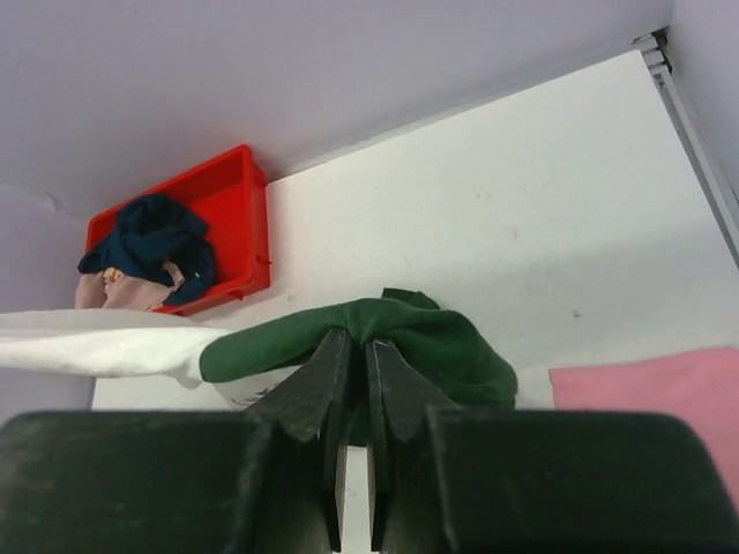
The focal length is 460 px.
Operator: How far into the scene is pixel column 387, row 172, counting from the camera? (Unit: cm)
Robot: 79.4cm
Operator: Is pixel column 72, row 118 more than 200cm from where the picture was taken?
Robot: nope
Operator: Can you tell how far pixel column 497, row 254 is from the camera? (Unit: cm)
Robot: 65.8cm
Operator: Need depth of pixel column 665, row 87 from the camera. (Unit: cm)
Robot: 65.1cm
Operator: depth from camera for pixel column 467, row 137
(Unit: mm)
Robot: 749mm
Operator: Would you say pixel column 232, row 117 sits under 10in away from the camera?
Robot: nope
